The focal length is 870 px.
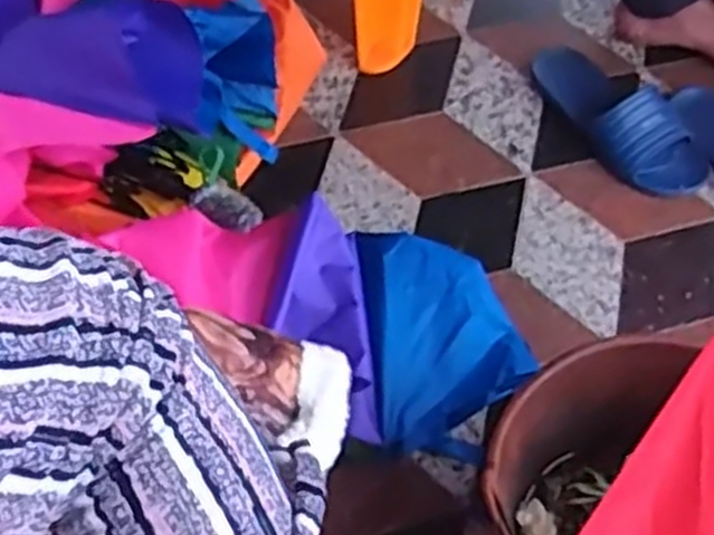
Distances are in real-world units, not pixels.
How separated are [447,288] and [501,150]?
27.6 centimetres

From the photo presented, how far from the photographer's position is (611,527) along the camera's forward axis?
14.31 inches

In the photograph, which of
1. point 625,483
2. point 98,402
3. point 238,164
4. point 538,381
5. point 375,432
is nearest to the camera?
point 98,402

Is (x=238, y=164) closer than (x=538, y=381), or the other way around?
(x=538, y=381)

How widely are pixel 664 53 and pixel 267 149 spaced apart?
549mm

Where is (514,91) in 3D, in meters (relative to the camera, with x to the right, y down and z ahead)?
(0.203, -0.228, 1.115)

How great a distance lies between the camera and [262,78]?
99.5cm

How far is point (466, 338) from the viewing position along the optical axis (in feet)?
2.83

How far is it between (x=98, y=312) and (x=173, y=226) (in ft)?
1.77

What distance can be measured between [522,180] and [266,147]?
12.15 inches

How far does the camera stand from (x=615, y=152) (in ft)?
3.39

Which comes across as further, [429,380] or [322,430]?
[429,380]

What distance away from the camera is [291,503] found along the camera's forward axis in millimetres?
302

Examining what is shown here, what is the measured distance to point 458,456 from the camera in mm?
872

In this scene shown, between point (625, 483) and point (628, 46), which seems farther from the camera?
point (628, 46)

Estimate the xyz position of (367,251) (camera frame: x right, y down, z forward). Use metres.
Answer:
(0.010, -0.016, 0.882)

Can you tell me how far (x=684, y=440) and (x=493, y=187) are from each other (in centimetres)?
69.2

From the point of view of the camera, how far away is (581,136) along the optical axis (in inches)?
42.06

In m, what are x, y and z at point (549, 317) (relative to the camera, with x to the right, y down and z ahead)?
(0.212, 0.056, 0.953)

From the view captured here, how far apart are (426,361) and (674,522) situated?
48.3cm

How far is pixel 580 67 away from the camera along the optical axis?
113.4 centimetres

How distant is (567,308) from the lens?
962 millimetres

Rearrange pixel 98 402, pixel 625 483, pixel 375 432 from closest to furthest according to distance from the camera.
pixel 98 402
pixel 625 483
pixel 375 432
